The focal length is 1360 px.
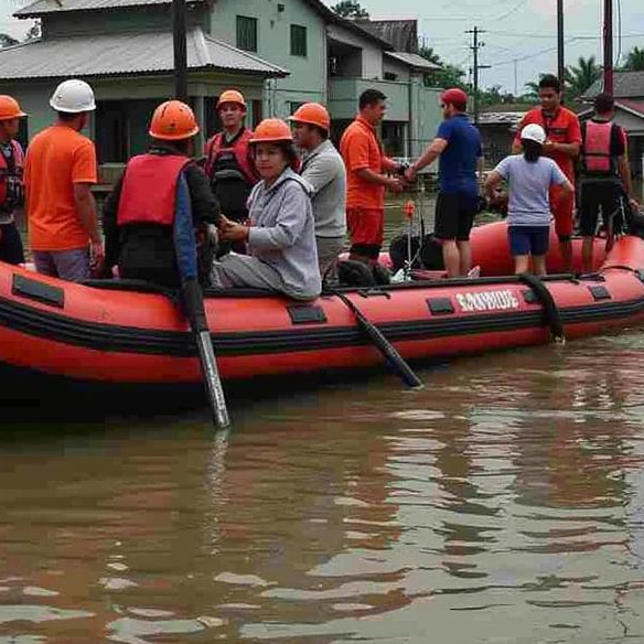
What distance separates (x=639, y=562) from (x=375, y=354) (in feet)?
12.8

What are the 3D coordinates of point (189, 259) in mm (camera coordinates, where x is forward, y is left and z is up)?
(7219, 708, 331)

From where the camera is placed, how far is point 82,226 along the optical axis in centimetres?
749

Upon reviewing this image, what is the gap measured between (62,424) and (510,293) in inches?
158

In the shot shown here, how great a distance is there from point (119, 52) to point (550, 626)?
32355 mm

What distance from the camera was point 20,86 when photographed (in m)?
35.4

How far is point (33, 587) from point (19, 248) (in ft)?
12.7

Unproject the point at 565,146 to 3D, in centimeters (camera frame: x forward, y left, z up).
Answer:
(1142, -203, 147)

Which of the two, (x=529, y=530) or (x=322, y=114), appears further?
(x=322, y=114)

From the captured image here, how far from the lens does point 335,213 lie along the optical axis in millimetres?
8548

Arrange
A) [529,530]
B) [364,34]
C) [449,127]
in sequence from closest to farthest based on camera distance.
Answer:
[529,530]
[449,127]
[364,34]

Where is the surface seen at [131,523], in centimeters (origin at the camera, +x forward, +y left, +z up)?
(541, 75, -79)

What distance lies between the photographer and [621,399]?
8.20 m

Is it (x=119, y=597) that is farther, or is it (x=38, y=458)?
(x=38, y=458)

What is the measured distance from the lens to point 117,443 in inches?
271

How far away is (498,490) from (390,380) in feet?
9.61

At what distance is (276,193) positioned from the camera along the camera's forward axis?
7.81 metres

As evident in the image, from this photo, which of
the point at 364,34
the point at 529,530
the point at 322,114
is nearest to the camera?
the point at 529,530

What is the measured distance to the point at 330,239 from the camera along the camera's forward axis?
8.67 meters

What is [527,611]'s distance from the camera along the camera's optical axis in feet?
14.5

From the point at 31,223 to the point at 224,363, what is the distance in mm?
1345

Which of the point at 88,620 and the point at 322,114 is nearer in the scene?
the point at 88,620

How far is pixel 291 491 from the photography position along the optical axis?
5.94 metres
